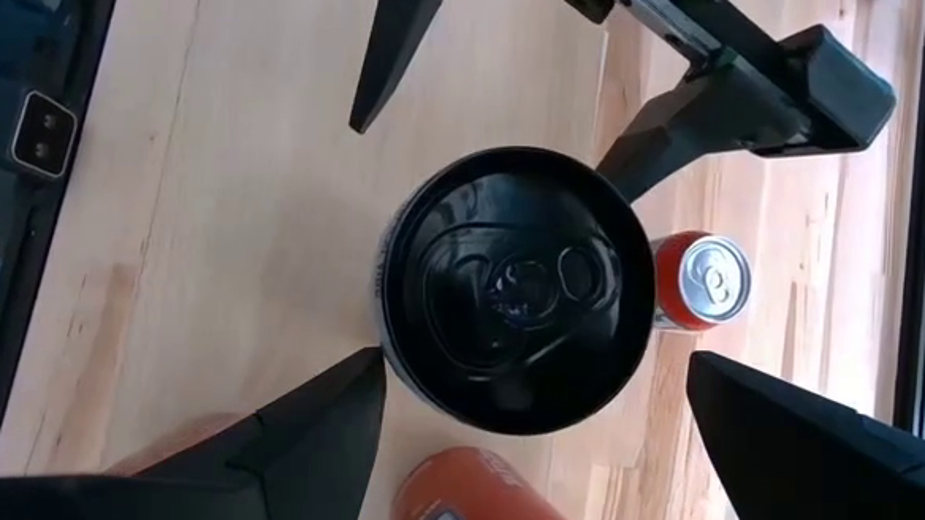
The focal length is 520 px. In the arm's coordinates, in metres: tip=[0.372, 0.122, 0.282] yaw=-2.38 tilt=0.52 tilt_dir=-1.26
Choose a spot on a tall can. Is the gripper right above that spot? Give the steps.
Tall can: pixel (702, 265)
Where the gripper would land: (551, 368)
Error right in the picture: about 0.159 m
Error up in the picture: about 0.048 m
Picture right, in the arm's axes = (cos(yaw), sin(yaw)) = (cos(-2.38), sin(-2.38)) = (-0.724, -0.690)
Picture up, in the arm's axes = (-sin(yaw), cos(yaw)) = (0.690, -0.724)
Move = error right * picture right + error up * picture up = 0.159 * (-0.724, -0.690) + 0.048 * (0.690, -0.724) = (-0.082, -0.144) m
Goal = tip + move = (0.372, 0.122) + (-0.082, -0.144) = (0.290, -0.022) m
Length of the move = sqrt((-0.082)^2 + (-0.144)^2) = 0.166 m
Lined up (within 0.02 m)? 0.166 >= 0.02, so no
